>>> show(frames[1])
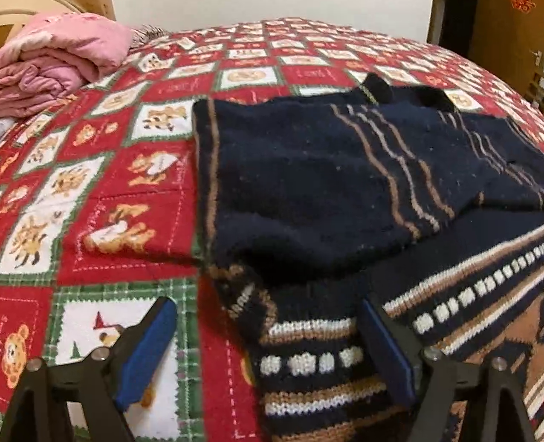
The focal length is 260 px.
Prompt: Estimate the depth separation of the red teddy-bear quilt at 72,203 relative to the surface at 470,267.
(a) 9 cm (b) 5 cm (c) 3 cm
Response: (b)

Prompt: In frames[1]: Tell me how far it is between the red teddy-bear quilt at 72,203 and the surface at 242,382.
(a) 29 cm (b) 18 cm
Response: (b)

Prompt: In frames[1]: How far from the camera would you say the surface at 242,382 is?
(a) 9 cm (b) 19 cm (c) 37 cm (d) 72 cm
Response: (a)

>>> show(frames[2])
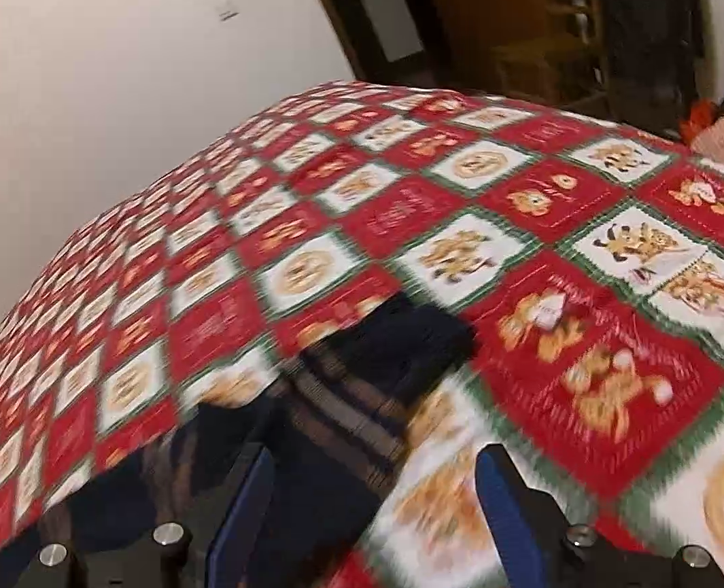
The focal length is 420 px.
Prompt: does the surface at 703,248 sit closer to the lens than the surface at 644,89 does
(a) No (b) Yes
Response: (b)

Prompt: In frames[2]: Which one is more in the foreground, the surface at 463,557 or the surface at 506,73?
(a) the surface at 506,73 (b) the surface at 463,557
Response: (b)

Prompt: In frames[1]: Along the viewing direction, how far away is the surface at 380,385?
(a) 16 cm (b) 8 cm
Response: (b)

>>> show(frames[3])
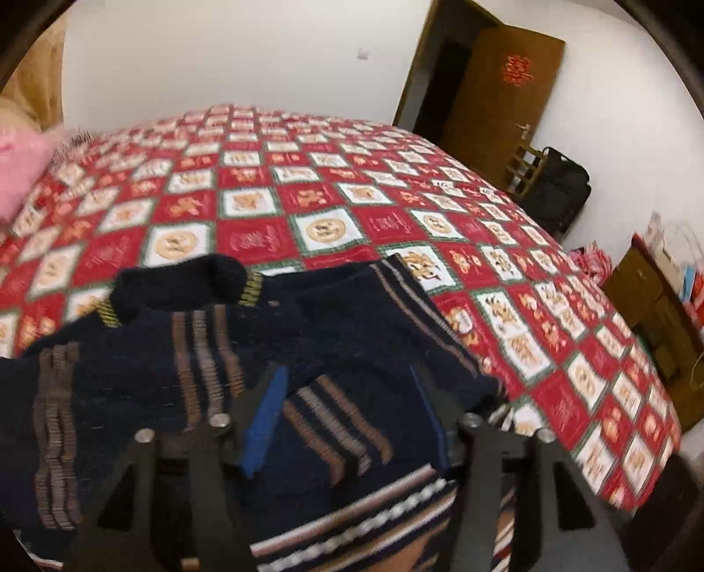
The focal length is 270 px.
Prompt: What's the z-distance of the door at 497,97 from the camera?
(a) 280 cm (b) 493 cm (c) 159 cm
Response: (c)

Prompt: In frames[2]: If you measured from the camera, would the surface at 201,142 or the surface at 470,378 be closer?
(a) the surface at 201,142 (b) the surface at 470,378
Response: (b)

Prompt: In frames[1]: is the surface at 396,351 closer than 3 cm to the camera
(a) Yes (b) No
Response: (b)

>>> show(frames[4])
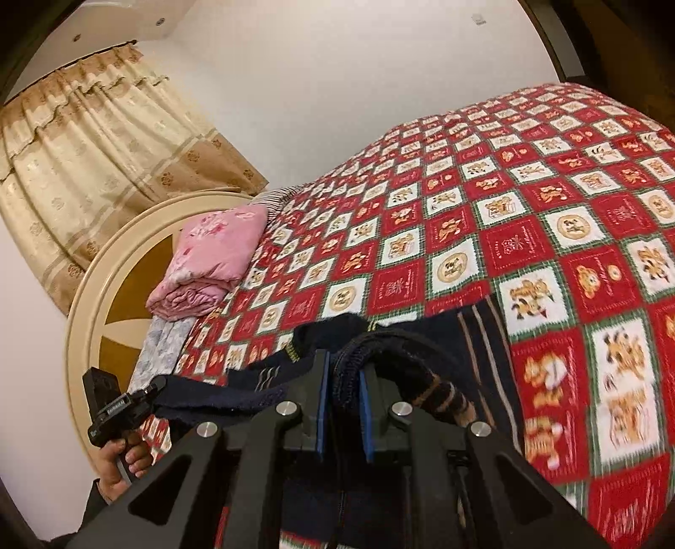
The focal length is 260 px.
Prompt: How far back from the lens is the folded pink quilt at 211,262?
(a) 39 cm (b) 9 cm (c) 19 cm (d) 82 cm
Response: (d)

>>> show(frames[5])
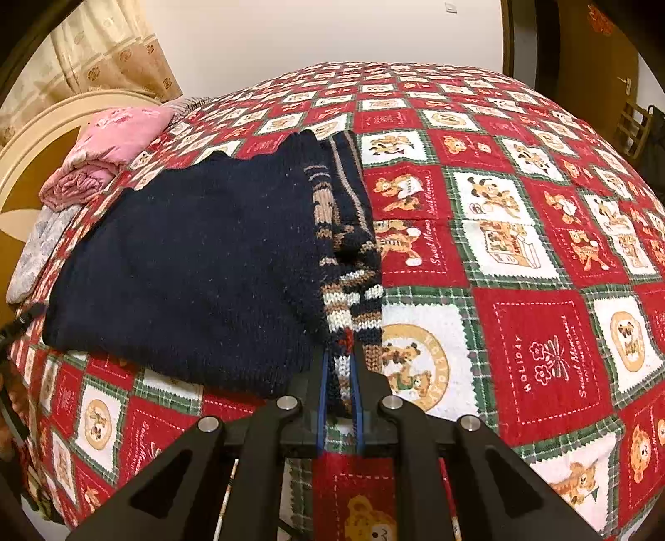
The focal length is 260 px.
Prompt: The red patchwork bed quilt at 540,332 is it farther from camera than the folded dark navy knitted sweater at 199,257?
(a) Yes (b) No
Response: (b)

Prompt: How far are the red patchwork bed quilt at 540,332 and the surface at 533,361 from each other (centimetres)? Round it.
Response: 2 cm

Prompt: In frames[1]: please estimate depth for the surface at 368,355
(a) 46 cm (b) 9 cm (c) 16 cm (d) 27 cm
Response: (b)

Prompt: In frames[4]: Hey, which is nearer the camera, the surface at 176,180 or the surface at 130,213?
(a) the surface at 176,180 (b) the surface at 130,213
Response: (b)

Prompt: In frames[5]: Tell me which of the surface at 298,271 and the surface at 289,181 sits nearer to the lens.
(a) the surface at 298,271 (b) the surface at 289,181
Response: (a)

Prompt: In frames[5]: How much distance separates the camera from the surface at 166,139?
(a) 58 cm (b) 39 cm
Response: (a)

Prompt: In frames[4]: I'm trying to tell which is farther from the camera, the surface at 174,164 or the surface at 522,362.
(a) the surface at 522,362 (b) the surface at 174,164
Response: (b)

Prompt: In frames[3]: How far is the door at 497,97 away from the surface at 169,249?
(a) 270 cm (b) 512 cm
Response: (a)

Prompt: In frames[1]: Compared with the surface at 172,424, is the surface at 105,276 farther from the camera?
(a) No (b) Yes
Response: (b)

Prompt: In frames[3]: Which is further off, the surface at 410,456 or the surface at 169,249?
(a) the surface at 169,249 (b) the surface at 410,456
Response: (a)

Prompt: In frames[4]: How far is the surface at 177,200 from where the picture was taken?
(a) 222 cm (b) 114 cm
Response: (b)

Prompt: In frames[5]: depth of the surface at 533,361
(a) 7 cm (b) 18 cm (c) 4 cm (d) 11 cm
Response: (d)

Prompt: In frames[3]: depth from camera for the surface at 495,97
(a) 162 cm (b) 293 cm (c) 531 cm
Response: (a)

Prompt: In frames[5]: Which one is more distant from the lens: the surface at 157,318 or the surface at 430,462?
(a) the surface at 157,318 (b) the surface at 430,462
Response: (a)

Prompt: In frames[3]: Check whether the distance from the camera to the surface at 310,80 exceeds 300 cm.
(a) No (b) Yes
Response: (a)

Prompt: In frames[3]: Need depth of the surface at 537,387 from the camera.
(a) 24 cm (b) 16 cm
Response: (a)

